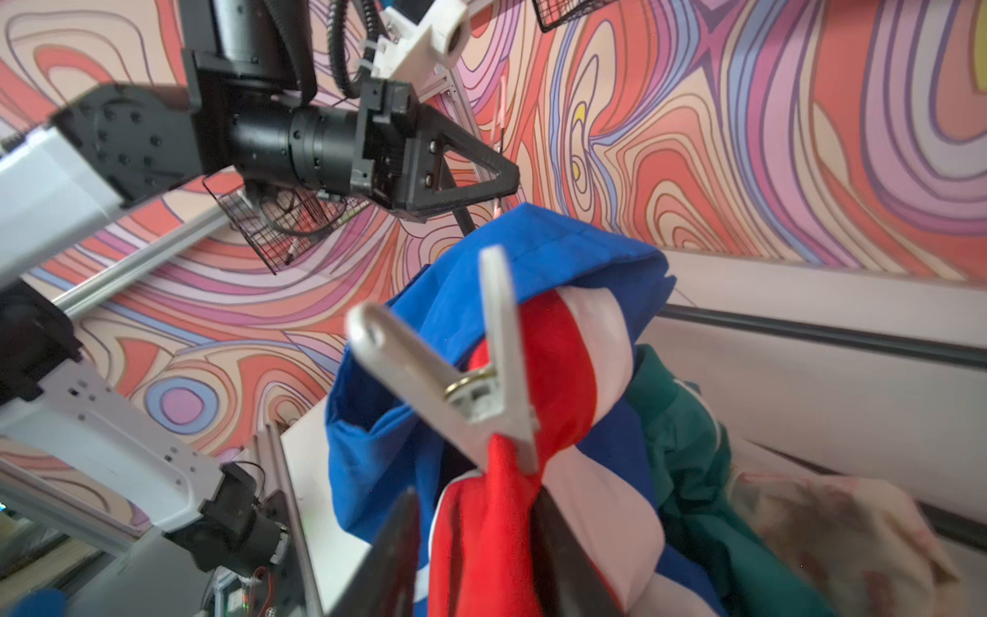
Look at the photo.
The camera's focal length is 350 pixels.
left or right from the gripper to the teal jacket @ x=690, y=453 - right
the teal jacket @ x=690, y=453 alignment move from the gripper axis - right: 15 centimetres, down: 10 centimetres
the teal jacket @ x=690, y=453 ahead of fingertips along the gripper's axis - 11 centimetres
